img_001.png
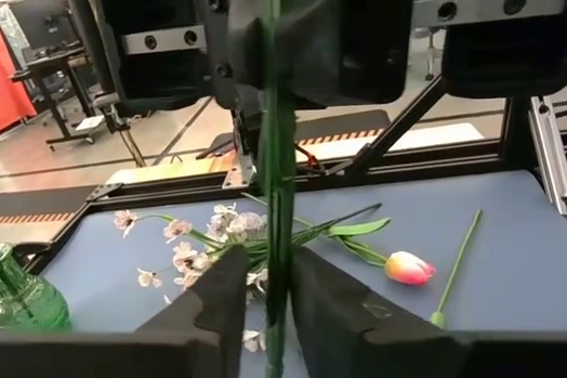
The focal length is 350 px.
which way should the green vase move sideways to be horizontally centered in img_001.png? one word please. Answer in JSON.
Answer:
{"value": "right"}
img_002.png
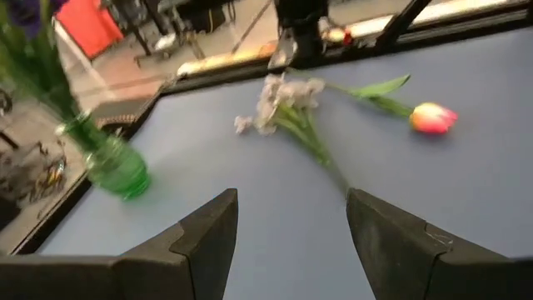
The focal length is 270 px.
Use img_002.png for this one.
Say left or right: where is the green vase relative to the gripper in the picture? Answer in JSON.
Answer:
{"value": "left"}
